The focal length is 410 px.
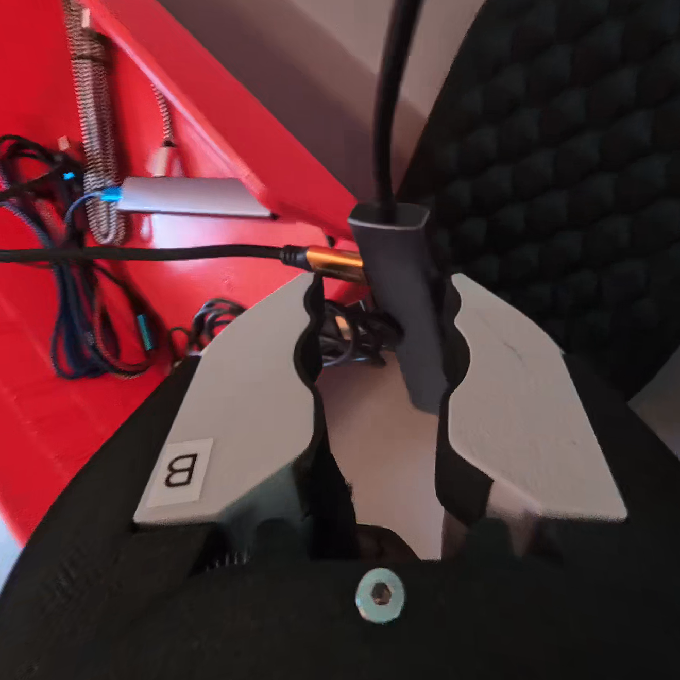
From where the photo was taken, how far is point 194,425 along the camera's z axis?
3.38 inches

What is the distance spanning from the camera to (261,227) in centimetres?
23.6

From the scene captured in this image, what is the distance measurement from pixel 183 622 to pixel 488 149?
6.51 inches

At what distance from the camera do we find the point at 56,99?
0.293 meters

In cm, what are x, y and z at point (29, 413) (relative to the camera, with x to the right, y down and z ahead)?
(-17.1, 3.8, 25.8)

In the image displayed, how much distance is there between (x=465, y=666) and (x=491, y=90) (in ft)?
0.562

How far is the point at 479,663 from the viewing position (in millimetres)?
45

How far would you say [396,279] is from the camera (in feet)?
0.424

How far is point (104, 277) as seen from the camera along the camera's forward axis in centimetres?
30.6

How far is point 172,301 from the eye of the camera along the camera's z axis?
0.285 m

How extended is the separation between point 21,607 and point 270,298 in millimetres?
78

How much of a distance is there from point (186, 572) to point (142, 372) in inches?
9.93

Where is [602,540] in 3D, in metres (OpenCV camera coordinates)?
(0.038, 0.028, 0.058)

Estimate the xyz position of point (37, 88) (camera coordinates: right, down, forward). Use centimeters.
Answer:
(-19.9, -17.0, 28.9)

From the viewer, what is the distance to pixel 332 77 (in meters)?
0.196

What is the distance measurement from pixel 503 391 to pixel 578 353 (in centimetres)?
8.9

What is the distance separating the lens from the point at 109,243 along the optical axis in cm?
28.8
